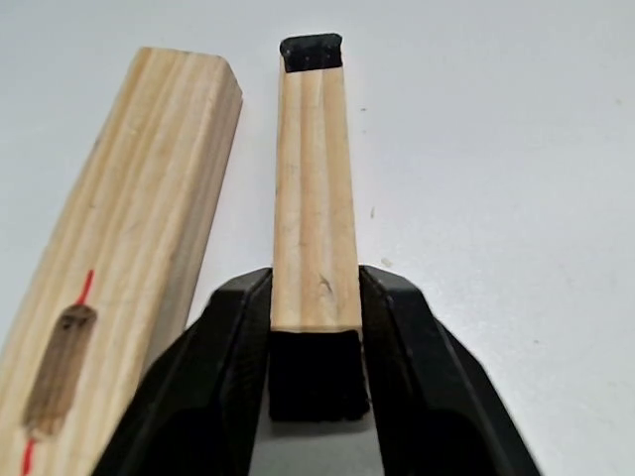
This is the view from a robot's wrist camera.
Prompt: The spot at (245, 141) vs the spot at (379, 250), which is nearer the lens?
Response: the spot at (379, 250)

Prompt: Determine whether the spot at (104, 416) or the crossbar at (315, 178) is closer to the camera.
Response: the spot at (104, 416)

Prompt: Give the depth of the spot at (80, 209) relative to the camera.
Response: ~0.097 m

Prompt: does the camera sit more than 0.19 m from the spot at (263, 127)
Return a boolean.
Response: false

Prompt: Check which of the spot at (402, 216) and the spot at (228, 360) is farther from the camera.
Response: the spot at (402, 216)

Prompt: Determine the distance from the crossbar at (315, 178) to the spot at (80, 209).
Response: ~0.077 m

